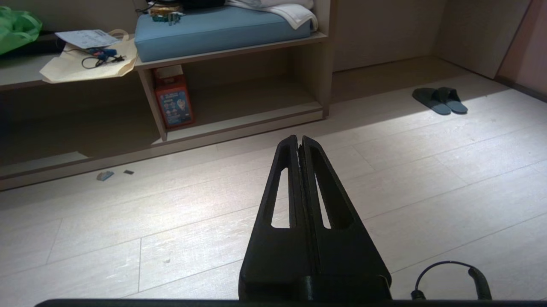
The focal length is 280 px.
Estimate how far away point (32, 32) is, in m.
1.138
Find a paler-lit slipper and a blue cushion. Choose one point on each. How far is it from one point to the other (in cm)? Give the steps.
Paler-lit slipper: pixel (426, 95), depth: about 156.3 cm
Blue cushion: pixel (223, 28), depth: about 107.9 cm
Offset in the image plane: about 106.5 cm
Depth offset = 156.3 - 107.9 = 48.4 cm
Distance = sqrt(offset in the image plane^2 + depth offset^2) = sqrt(106.5^2 + 48.4^2) = 117.0 cm
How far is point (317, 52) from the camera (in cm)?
133.0
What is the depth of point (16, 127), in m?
1.364
